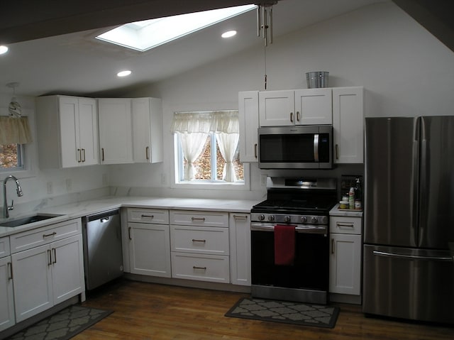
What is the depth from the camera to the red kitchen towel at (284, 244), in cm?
403.5
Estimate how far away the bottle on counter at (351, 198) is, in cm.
410.2
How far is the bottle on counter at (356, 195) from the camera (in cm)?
426.2
